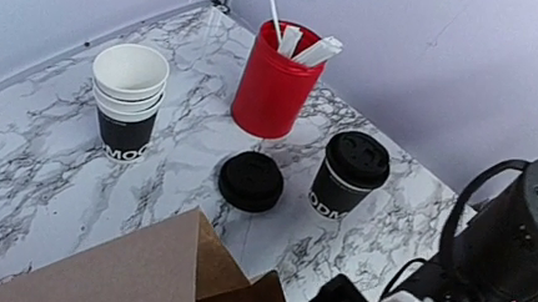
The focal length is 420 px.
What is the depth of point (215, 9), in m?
0.80
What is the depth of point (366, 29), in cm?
74.7
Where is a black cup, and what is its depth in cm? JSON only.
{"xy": [356, 167], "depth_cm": 51.1}
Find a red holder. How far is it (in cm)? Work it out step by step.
Pixel: (276, 86)
Endpoints: (245, 69), (304, 101)
Apparent span = √((304 − 245)² + (101 − 69)²) = 67 px
Physical span ≈ 9.8 cm
Distance = focal length × physical span / apparent span = 420 × 9.8 / 67 = 61.4 cm
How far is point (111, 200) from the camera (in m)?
0.48
